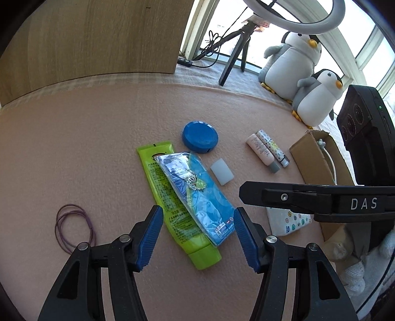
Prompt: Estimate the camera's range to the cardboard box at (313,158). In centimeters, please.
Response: 22.3 cm

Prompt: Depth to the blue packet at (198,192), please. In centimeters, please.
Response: 15.6 cm

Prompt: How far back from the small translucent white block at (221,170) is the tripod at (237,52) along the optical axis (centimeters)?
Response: 8.7 cm

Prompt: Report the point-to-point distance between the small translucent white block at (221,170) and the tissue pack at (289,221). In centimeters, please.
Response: 11.2 cm

